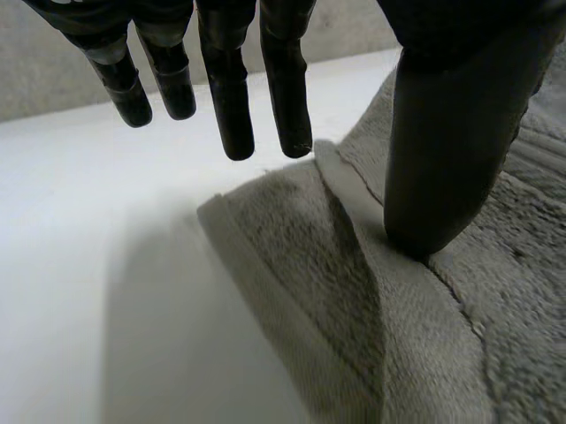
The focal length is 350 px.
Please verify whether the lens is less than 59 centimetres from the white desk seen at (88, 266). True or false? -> true
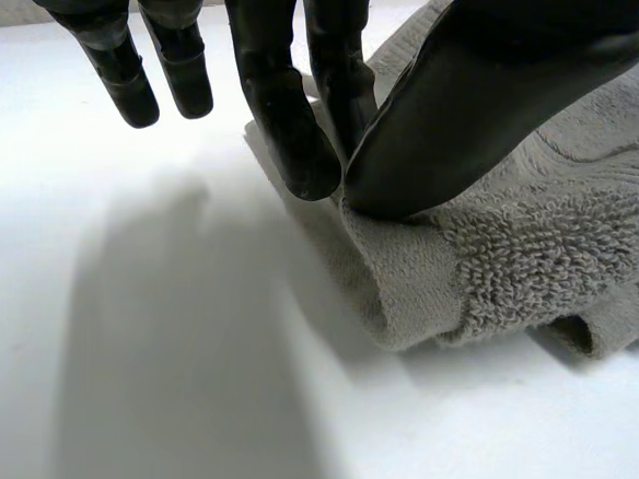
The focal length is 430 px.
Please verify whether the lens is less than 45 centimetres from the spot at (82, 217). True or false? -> true
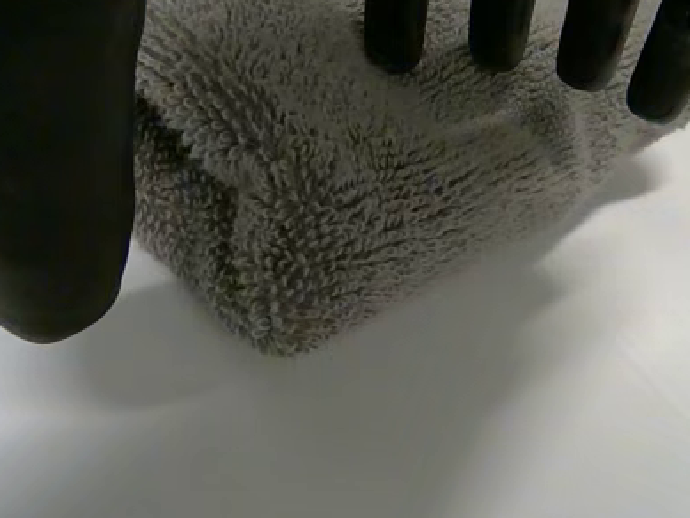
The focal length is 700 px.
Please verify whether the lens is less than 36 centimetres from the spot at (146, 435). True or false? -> true
